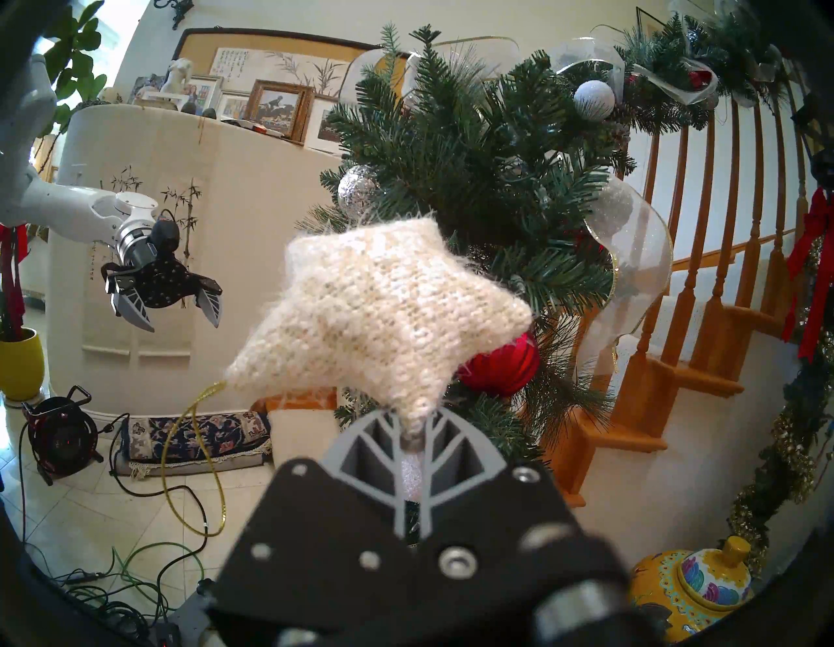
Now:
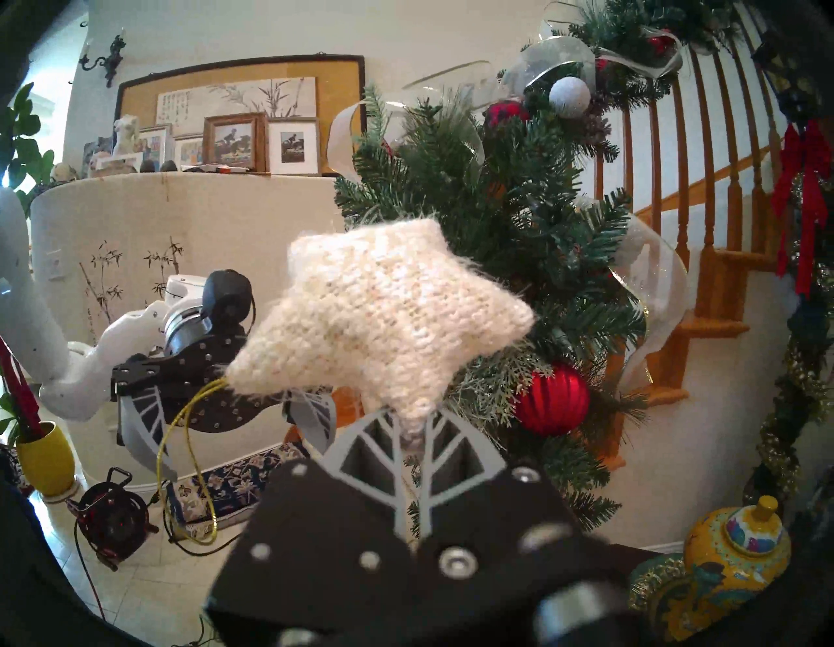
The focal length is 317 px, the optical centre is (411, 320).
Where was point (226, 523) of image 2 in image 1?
[170, 471]
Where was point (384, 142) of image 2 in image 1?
[395, 88]
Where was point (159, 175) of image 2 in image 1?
[198, 119]
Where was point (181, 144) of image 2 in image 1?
[227, 98]
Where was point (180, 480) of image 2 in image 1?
[138, 418]
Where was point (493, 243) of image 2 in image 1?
[469, 181]
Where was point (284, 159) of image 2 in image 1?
[321, 136]
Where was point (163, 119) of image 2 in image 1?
[216, 72]
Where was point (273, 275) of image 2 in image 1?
[281, 241]
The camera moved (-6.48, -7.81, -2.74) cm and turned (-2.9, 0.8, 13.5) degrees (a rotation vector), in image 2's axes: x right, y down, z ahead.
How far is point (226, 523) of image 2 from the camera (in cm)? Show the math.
Match in image 1: (170, 471)
Lens distortion: too large to triangulate
Depth: about 122.7 cm
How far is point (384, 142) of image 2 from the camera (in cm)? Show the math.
Match in image 1: (395, 88)
Lens distortion: too large to triangulate
Depth: about 39.8 cm
